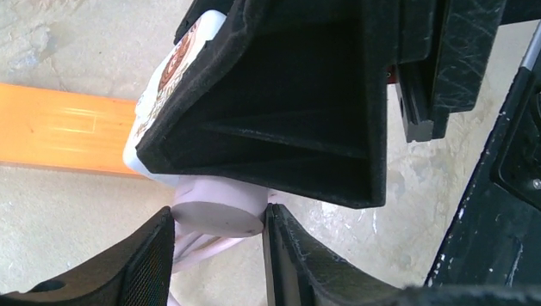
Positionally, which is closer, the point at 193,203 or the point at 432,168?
the point at 193,203

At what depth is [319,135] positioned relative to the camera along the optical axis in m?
0.094

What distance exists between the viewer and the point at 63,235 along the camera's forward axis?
0.799ft

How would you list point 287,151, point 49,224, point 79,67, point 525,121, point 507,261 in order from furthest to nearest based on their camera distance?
point 525,121
point 507,261
point 79,67
point 49,224
point 287,151

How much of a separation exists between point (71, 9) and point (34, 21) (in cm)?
2.9

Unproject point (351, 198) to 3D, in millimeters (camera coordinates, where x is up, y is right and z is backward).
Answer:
(-13, 22, -105)

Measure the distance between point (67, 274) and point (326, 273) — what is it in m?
0.059

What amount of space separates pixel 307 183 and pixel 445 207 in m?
0.266

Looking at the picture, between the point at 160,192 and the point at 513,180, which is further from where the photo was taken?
the point at 513,180

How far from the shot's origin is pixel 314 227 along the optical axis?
0.296m

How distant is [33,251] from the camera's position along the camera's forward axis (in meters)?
0.236

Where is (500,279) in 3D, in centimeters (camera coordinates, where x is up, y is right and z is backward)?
(-10.8, 19.4, -32.6)

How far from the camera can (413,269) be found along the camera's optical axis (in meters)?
0.312

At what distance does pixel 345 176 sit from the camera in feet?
0.352

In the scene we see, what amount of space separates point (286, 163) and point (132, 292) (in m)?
0.056

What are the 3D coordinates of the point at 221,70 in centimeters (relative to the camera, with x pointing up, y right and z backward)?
(1.8, -1.1, -7.9)

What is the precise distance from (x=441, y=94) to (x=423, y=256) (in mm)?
264

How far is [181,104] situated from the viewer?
0.319 ft

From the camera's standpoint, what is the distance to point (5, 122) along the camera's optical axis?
0.219 meters

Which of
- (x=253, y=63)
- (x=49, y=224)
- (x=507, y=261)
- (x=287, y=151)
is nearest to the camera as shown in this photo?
(x=253, y=63)

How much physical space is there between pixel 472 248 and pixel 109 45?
0.345 metres

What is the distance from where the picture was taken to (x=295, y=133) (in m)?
0.096

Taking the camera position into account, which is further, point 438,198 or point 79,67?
point 438,198
